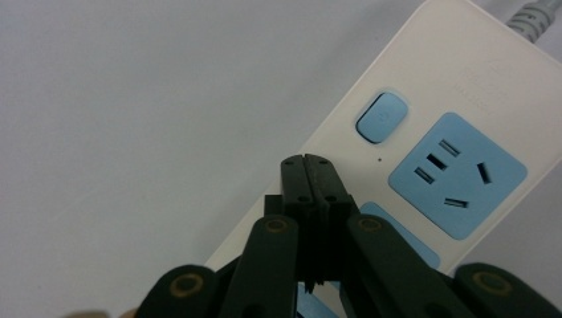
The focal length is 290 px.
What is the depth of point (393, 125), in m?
0.102
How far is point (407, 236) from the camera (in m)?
0.104
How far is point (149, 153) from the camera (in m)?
0.153
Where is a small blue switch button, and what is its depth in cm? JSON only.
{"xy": [383, 115], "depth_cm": 10.2}
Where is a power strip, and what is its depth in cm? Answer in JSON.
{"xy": [438, 135], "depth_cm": 10.1}
